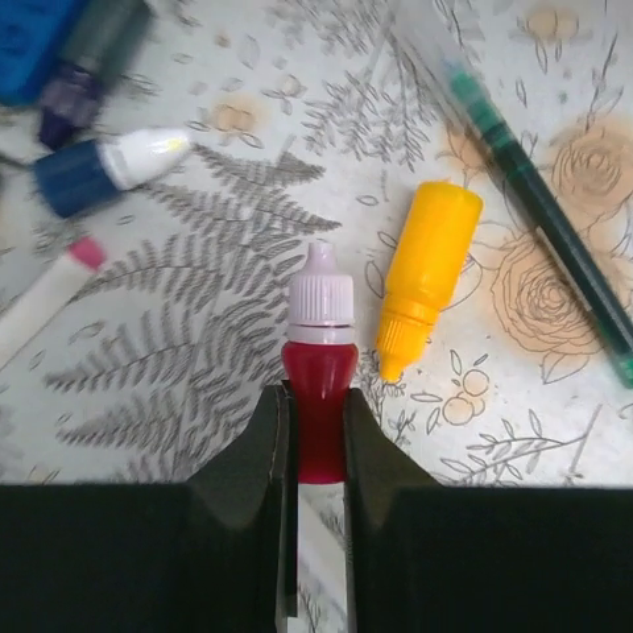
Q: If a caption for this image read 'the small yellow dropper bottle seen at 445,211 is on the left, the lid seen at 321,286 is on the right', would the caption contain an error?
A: yes
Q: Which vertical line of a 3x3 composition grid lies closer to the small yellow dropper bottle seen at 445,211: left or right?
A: right
